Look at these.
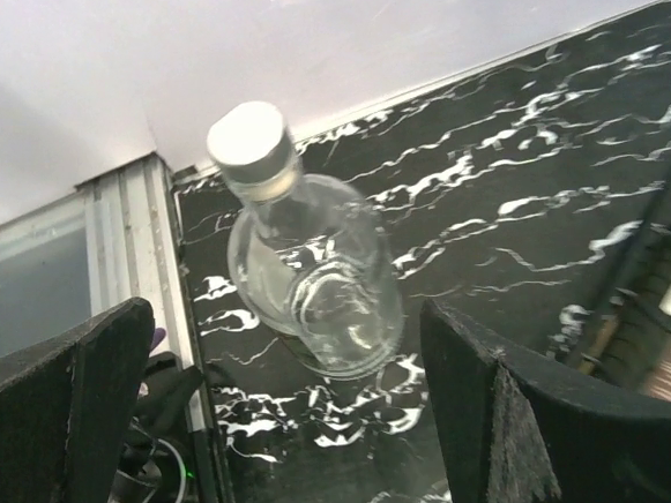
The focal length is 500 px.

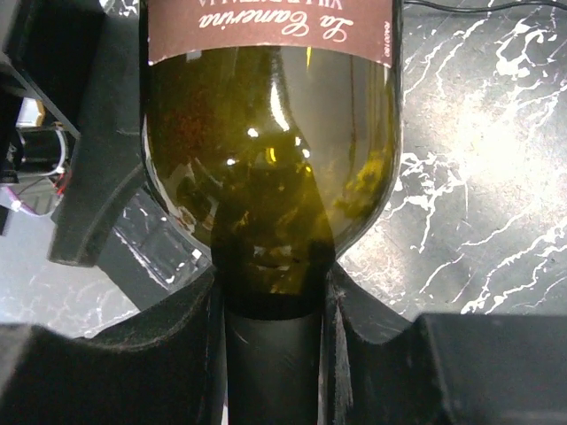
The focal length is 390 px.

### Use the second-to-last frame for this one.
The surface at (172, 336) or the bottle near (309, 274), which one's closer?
bottle near (309, 274)

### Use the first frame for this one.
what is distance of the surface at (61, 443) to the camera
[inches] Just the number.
3.6

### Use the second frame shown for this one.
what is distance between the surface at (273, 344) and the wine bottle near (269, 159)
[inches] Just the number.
2.2

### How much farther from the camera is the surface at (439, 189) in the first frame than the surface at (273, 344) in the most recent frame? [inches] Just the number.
12.8

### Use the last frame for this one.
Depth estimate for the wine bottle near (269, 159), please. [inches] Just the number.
3.8

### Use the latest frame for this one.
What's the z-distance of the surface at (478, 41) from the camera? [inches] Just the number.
12.1

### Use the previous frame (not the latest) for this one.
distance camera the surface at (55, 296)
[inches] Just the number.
18.5

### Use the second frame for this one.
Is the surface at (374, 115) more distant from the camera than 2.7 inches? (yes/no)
yes

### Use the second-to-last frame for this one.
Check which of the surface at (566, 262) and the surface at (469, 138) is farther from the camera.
surface at (469, 138)

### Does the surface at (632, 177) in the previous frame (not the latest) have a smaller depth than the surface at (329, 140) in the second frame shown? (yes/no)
no

